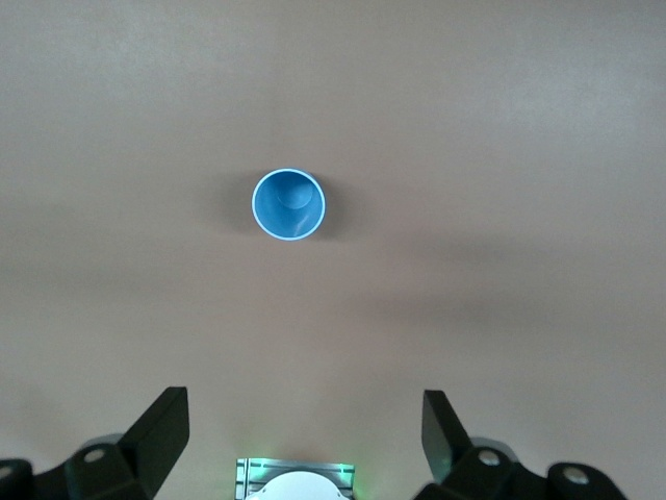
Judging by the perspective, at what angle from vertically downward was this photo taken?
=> 16°
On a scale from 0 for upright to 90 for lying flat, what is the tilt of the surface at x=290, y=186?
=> 85°
